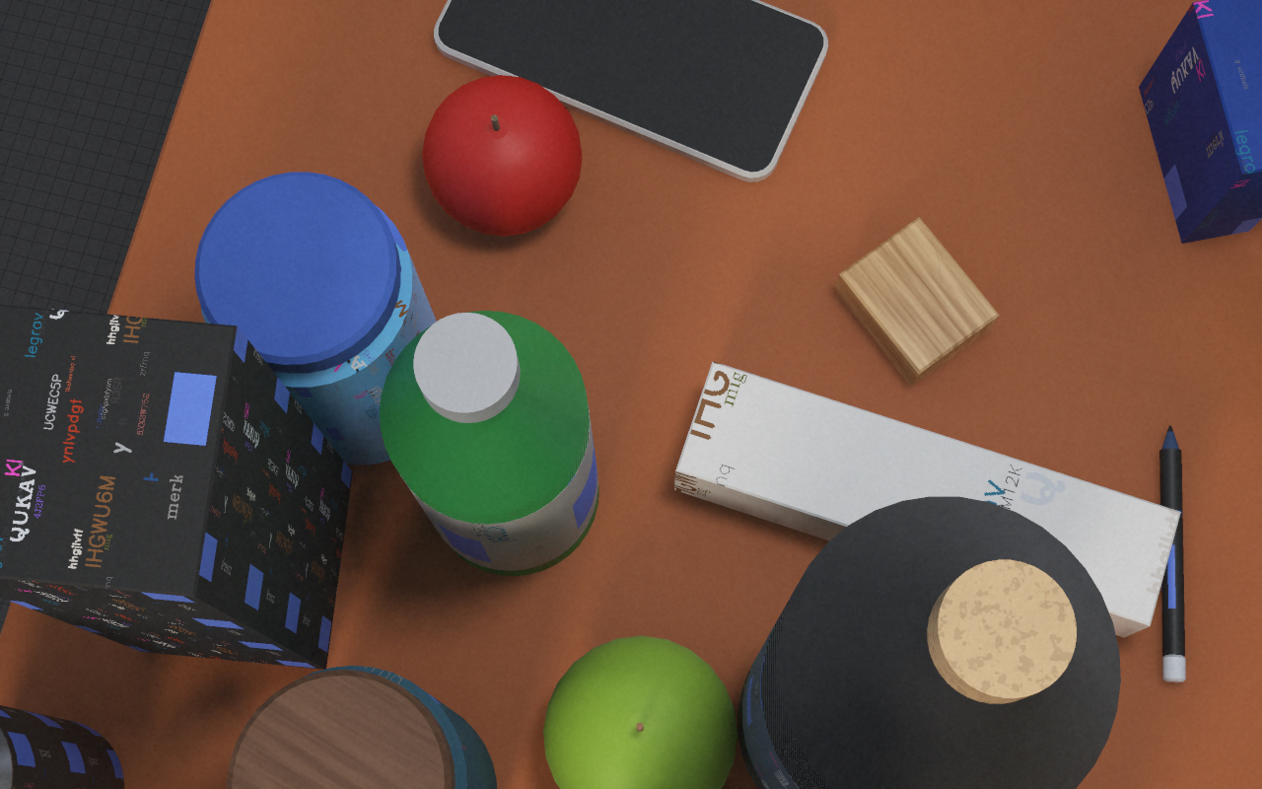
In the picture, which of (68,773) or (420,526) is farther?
(420,526)

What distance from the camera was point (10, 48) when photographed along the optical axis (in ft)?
5.03

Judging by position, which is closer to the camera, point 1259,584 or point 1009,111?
point 1259,584

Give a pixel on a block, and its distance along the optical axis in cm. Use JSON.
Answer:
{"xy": [915, 301], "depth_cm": 71.6}

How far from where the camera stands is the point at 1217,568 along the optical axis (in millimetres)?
712

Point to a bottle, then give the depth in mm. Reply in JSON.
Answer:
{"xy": [494, 440], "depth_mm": 555}

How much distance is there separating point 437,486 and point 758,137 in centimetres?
24.6

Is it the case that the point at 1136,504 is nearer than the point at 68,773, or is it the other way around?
the point at 68,773

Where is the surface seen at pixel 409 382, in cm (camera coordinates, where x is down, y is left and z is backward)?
(-0.4, 6.8, -56.6)

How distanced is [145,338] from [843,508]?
275 millimetres

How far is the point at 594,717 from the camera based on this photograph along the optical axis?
0.64 m

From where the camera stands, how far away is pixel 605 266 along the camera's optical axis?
0.74 metres

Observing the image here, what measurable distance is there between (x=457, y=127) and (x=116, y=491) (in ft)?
0.80

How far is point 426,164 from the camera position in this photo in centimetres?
71.3

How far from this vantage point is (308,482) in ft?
2.10

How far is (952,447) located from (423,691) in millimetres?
225

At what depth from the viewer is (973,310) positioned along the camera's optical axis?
2.346 feet

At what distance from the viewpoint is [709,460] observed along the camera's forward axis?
0.68m

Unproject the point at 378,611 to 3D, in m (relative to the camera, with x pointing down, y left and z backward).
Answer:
(0.084, 0.098, -0.711)
